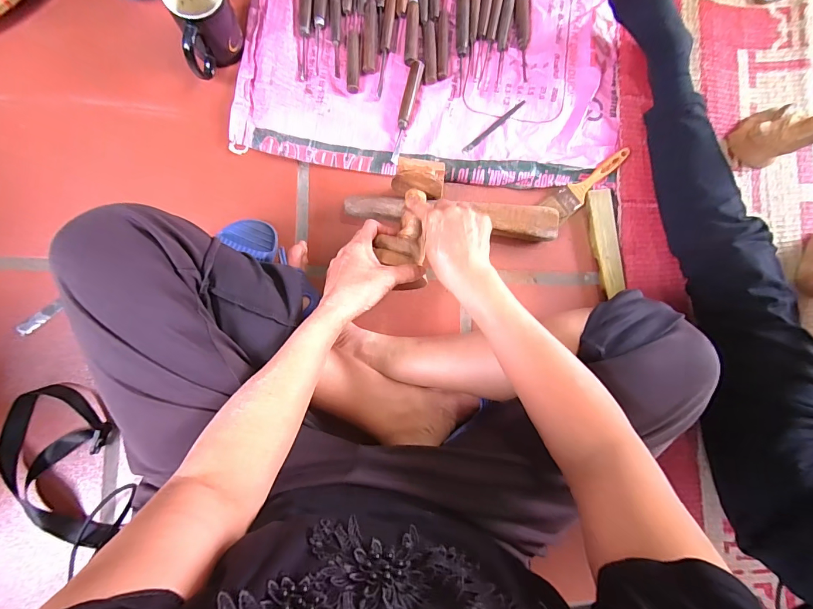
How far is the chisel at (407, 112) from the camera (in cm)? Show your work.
Edges: (419, 60), (393, 162)
True size ≈ 16.8 cm
Size in the image = √((419 − 393)² + (162 − 60)²) = 105 px
Focal length ≈ 380 px
Depth = focal length × true size ÷ size in the image = 380 × 16.8 ÷ 105 = 60.8 cm
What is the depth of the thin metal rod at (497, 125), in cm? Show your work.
Edges: (464, 152), (524, 100)
True size ≈ 13.2 cm
Size in the image = √((524 − 464)² + (152 − 100)²) = 79 px
Depth = focal length × true size ÷ size in the image = 380 × 13.2 ÷ 79 = 63.5 cm
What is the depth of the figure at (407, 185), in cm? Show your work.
Edges: (419, 159), (396, 289)
True size ≈ 18.5 cm
Size in the image = √((419 − 396)² + (289 − 159)²) = 132 px
Depth = focal length × true size ÷ size in the image = 380 × 18.5 ÷ 132 = 53.3 cm
